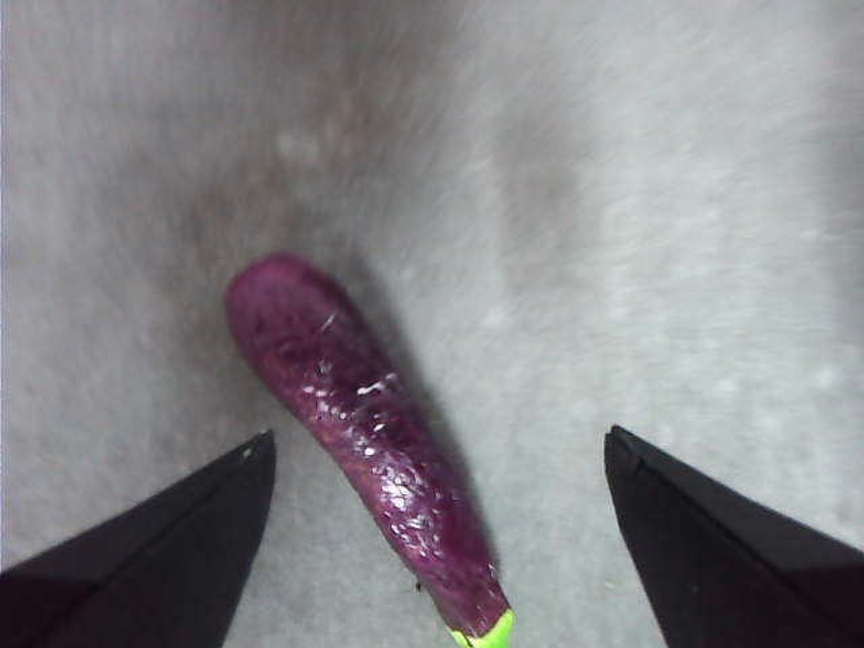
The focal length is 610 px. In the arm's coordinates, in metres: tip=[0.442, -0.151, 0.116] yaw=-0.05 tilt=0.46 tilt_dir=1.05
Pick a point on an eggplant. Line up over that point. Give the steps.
Eggplant: at (359, 425)
Spot straight below the gripper: (399, 420)
Error right in the picture ~ -0.012 m
Error up in the picture ~ -0.002 m
Picture right, in the arm's axes = (cos(yaw), sin(yaw)) = (cos(-0.05), sin(-0.05)) = (0.999, -0.050)
Picture up, in the arm's axes = (-sin(yaw), cos(yaw)) = (0.050, 0.999)
Move = error right * picture right + error up * picture up = -0.012 * (0.999, -0.050) + (-0.002) * (0.050, 0.999) = (-0.012, -0.001) m
Goal = tip + move = (0.442, -0.151) + (-0.012, -0.001) = (0.430, -0.152) m
Distance to move = sqrt((-0.012)**2 + (-0.001)**2) = 0.012 m
Lined up already (within 0.02 m)? 0.012 < 0.02, so yes
